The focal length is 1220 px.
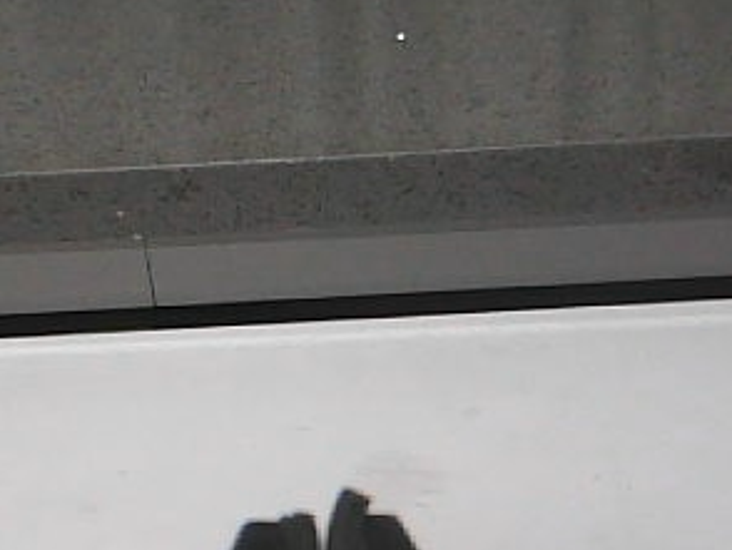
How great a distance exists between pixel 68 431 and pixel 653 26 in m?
0.400

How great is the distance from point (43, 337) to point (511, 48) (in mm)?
302

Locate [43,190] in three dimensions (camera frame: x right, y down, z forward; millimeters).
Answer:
(-156, -41, 587)

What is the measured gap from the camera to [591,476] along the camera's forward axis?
524 mm

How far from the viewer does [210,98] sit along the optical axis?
2.142ft

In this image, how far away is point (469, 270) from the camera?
63.0 centimetres

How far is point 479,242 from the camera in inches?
24.40

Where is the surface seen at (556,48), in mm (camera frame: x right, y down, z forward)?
(105, -125, 688)

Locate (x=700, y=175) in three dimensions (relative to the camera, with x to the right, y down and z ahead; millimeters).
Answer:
(159, -47, 591)

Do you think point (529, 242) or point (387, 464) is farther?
point (529, 242)

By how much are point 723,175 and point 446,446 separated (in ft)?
0.617

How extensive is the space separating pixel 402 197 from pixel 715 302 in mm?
174

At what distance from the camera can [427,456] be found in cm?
54.0

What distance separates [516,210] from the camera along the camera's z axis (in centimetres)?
60.0

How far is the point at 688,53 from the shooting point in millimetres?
672

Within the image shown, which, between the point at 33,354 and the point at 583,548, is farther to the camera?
the point at 33,354

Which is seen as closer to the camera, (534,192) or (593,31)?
(534,192)

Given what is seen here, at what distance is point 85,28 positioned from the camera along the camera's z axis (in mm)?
753

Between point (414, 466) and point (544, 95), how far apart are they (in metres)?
0.213

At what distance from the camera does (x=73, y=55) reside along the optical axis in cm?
71.2

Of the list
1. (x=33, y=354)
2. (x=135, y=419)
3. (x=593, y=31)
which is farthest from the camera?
(x=593, y=31)

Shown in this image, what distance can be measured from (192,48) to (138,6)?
92 mm

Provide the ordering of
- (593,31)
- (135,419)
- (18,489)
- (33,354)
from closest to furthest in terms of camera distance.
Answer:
(18,489) → (135,419) → (33,354) → (593,31)
